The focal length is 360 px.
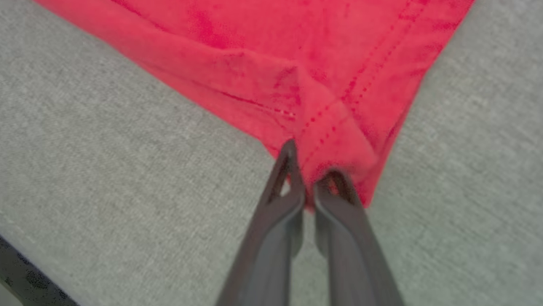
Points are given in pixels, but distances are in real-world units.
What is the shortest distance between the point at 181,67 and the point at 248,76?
0.084ft

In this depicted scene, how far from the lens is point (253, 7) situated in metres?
0.130

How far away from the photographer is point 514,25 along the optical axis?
121 mm

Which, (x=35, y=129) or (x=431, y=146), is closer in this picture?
(x=431, y=146)

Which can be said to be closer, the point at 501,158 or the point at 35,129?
the point at 501,158

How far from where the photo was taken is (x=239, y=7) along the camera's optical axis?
0.130m

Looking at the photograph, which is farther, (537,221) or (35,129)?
(35,129)

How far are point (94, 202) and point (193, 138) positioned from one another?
44 mm

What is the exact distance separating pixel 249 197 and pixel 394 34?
77 millimetres

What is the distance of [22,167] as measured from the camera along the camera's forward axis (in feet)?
0.471

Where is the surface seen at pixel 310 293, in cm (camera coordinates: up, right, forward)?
(-4.6, 1.3, 12.2)

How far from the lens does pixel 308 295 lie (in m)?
0.121

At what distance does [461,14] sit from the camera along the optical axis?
0.399 ft

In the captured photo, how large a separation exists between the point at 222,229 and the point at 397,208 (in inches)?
2.40

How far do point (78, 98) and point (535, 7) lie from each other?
17.4 centimetres

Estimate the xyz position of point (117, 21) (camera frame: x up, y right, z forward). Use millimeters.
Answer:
(49, -57, 134)

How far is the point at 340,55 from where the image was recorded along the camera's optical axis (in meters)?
0.121

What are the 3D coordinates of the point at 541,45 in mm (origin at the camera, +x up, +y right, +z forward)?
(39, 98, 119)

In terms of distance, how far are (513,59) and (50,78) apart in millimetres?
172

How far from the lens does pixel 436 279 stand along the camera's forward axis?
11.8 cm

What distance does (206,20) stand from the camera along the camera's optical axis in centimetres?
13.2
